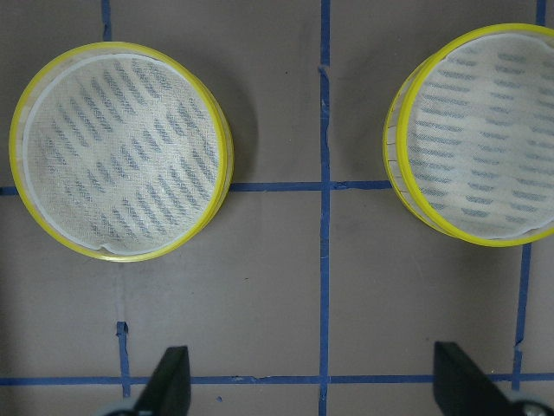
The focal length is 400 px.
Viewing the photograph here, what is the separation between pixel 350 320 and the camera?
0.49 meters

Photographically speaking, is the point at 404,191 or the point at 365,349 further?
the point at 365,349

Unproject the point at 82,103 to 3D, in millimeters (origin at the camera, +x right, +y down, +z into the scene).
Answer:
(-204, -109, 418)

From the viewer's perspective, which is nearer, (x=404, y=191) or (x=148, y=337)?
(x=404, y=191)

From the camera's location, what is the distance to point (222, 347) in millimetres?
494

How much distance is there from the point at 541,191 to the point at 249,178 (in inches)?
12.73

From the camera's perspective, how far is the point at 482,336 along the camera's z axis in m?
0.49

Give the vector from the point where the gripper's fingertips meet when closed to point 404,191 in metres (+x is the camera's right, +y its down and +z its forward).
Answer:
(0.121, -0.075, 0.265)

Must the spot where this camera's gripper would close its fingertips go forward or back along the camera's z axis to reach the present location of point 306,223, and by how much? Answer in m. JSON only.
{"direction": "forward", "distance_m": 0.313}

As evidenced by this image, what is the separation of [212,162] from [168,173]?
0.05m

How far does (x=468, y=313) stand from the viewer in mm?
485

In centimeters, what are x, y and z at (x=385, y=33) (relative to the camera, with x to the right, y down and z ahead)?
(11.8, -19.3, 44.5)

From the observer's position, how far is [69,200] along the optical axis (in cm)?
42.5

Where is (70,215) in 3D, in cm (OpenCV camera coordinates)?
(-21.9, 0.8, 42.3)

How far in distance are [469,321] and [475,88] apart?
0.27 meters

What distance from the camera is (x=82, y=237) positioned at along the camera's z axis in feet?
1.38

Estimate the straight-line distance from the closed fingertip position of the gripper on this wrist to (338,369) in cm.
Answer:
36.9

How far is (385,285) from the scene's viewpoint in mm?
482

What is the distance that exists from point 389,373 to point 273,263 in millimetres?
199

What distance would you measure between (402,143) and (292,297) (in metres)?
0.22

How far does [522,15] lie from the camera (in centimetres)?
44.1

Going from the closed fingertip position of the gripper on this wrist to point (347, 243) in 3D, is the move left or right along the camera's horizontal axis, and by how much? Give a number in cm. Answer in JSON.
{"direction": "right", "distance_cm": 6.9}

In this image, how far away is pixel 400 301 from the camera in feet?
1.59

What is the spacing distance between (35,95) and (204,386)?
0.38 meters
